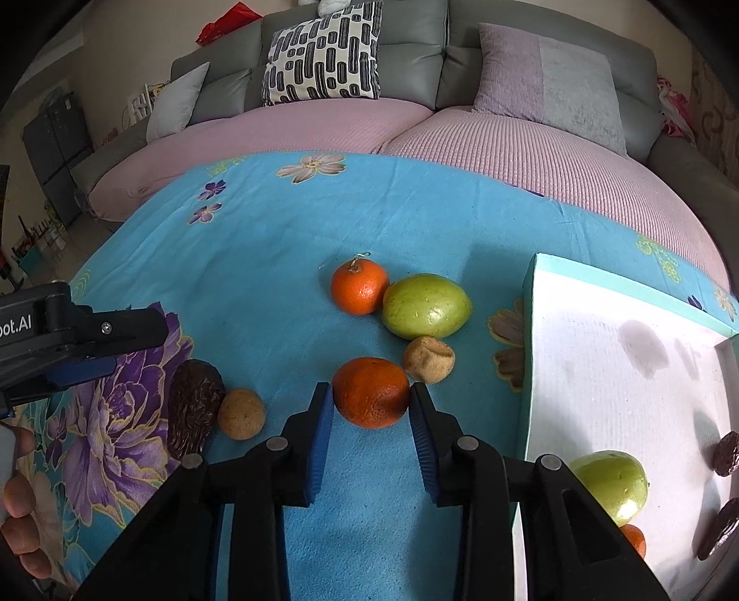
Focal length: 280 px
<question>If the dark wrinkled date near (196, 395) were shoved to the right across the picture, would it head toward the middle or the edge?
A. the middle
B. the edge</question>
<answer>A. the middle</answer>
<question>If the dark wrinkled date were nudged slightly rightward in the image, would it get farther sideways from the green fruit near (424, 303)?
A. yes
B. no</question>
<answer>B. no</answer>
<question>Is more or less of the blue cloth near (237, 249) found on the photo's left half than on its right half?
A. more
B. less</question>
<answer>A. more</answer>
<question>Sweeping your eyes across from the left edge, would the blue cloth near (237, 249) be seen after or before the midpoint?
A. before
B. after</question>
<answer>A. before</answer>
